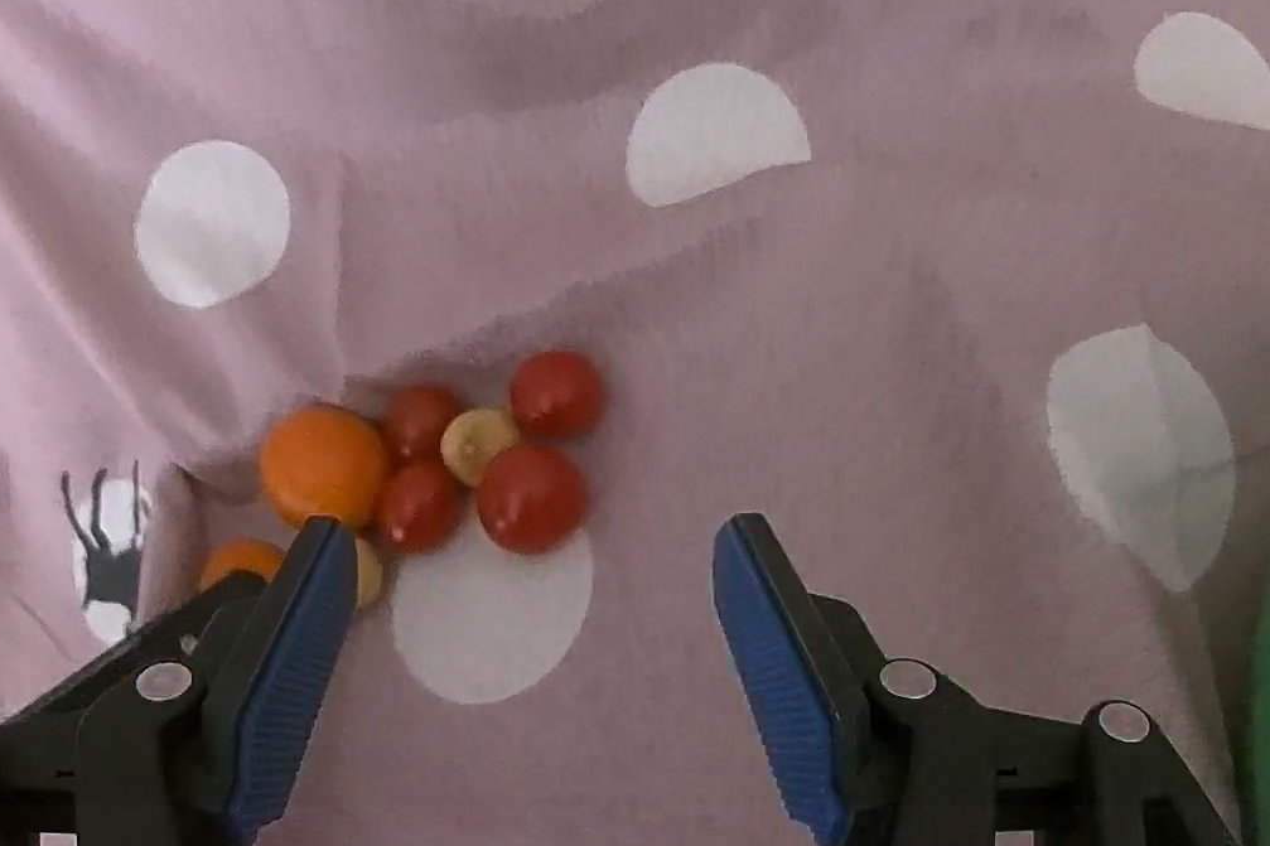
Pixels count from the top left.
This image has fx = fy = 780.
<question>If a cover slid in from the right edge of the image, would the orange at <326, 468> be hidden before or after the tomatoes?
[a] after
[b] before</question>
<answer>a</answer>
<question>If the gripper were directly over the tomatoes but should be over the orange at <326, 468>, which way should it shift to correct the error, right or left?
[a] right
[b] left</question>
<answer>b</answer>
